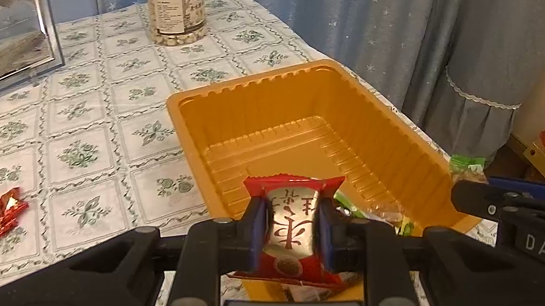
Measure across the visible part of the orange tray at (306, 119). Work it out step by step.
Actual span: about 24.7 cm
Edges: (177, 131), (435, 151)
Apparent span = sqrt((435 - 177)^2 + (151 - 131)^2) = 259 px
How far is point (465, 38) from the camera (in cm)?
119.0
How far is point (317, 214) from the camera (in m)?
0.139
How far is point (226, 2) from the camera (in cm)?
71.9
